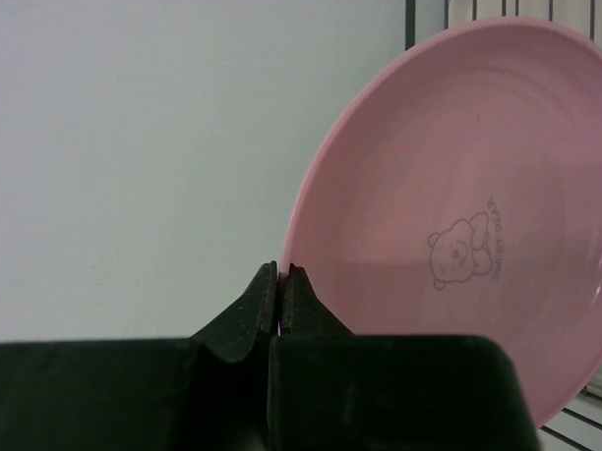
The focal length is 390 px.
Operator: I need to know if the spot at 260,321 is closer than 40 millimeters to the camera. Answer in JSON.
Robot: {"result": false}
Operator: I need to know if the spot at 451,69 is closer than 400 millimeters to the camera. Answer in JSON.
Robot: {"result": true}
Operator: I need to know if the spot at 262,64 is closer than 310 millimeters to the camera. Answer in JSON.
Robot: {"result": false}
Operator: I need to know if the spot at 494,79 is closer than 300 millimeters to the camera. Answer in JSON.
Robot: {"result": true}
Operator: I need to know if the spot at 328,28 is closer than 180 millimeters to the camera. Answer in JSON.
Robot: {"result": false}
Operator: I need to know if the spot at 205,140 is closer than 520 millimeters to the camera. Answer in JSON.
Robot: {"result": true}
